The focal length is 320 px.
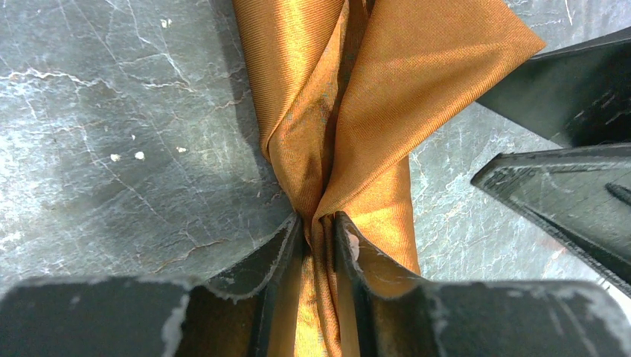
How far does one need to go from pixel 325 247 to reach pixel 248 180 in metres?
0.045

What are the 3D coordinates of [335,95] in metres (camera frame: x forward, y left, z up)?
(0.139, -0.006, 0.036)

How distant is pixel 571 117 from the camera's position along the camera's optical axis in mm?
161

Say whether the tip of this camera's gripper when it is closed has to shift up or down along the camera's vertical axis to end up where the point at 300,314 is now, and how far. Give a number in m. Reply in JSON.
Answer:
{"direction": "down", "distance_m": 0.049}

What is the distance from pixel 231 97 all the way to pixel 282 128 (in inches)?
0.94

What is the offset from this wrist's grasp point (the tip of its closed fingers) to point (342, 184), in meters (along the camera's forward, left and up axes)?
(-0.018, -0.011, 0.017)

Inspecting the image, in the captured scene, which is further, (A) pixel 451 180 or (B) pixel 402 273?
(A) pixel 451 180

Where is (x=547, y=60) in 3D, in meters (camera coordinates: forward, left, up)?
(0.148, -0.105, 0.055)

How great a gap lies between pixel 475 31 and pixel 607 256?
0.088 m

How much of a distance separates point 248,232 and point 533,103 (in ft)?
0.505

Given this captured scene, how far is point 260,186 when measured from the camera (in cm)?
13.9

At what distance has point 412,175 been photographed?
19.7cm

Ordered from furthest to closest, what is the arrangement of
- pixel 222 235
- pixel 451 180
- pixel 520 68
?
pixel 451 180 > pixel 520 68 > pixel 222 235

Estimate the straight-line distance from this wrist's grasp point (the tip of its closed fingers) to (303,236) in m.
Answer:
0.012

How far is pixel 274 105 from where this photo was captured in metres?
0.118

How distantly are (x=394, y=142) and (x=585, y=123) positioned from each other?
0.116 metres

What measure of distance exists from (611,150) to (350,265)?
0.274 feet

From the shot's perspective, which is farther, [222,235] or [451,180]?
[451,180]

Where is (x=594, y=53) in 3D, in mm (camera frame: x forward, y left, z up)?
(142, -122, 56)

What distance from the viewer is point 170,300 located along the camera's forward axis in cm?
3.2

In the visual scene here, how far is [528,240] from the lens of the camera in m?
0.328

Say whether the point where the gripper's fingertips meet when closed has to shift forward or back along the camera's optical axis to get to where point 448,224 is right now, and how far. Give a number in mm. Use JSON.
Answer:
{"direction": "forward", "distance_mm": 83}

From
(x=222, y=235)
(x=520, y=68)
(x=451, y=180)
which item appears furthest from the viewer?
(x=451, y=180)

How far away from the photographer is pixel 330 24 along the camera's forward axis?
0.119m

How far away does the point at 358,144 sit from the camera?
13.1 cm

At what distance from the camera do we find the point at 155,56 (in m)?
0.107

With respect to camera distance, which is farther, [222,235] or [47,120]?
[222,235]
